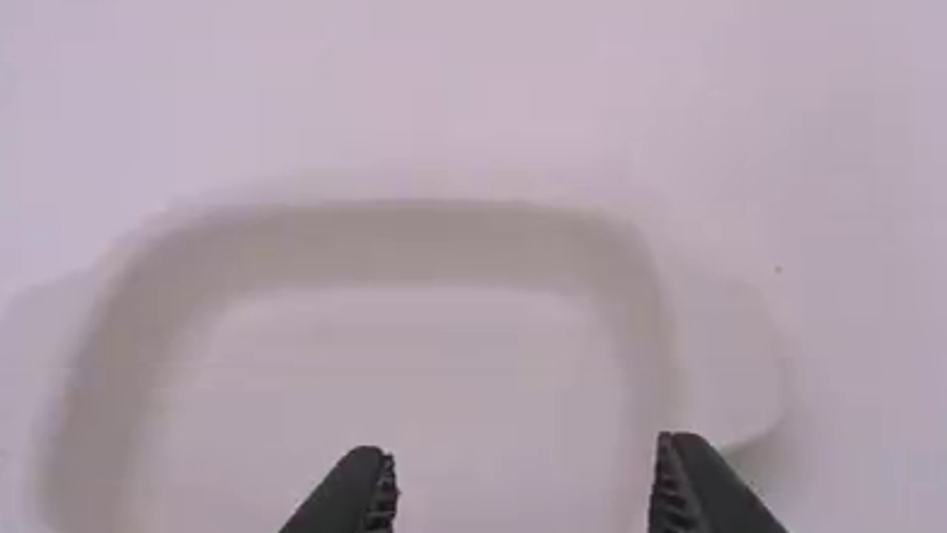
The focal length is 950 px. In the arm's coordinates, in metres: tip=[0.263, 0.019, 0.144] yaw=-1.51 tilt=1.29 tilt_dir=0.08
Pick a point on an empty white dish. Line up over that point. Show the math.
Empty white dish: at (349, 376)
Going straight down, the gripper lands: below the picture
Error right in the picture ≈ -0.070 m
Error up in the picture ≈ 0.139 m
Picture right, in the arm's axes = (cos(yaw), sin(yaw)) = (cos(-1.51), sin(-1.51)) = (0.061, -0.998)
Picture up, in the arm's axes = (-sin(yaw), cos(yaw)) = (0.998, 0.061)
Move = error right × picture right + error up × picture up = -0.070 × (0.061, -0.998) + 0.139 × (0.998, 0.061) = (0.134, 0.078) m
Goal = tip + move = (0.263, 0.019) + (0.134, 0.078) = (0.397, 0.097) m
Length of the move = √(0.134² + 0.078²) = 0.155 m
Lined up before moving (within 0.02 m)? 0.155 ≥ 0.02, so no
